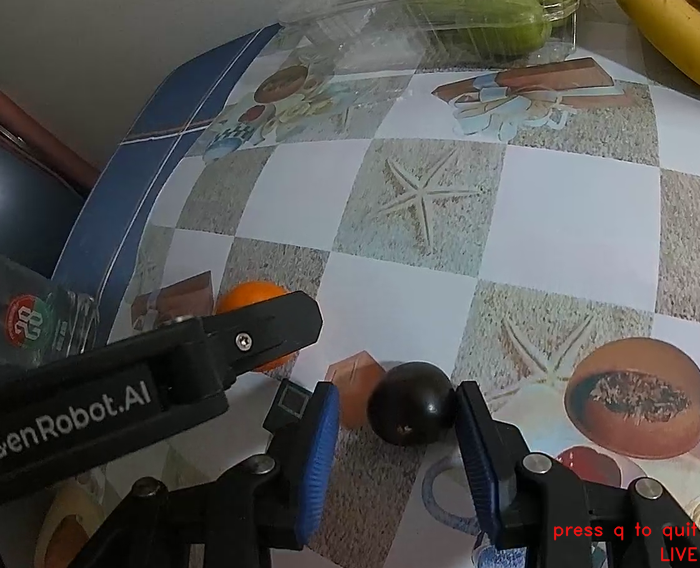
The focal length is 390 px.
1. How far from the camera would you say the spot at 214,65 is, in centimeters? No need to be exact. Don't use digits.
Thirty-seven centimetres
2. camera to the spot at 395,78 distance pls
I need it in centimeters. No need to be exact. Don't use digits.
Twenty centimetres
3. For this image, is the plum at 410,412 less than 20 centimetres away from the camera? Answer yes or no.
Yes
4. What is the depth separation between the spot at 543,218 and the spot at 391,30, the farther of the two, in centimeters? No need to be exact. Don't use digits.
Seven centimetres
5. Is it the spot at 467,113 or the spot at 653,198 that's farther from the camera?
The spot at 467,113
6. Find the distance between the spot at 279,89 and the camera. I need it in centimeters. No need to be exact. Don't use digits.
Twenty-six centimetres
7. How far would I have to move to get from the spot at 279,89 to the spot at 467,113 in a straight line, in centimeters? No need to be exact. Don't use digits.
Sixteen centimetres
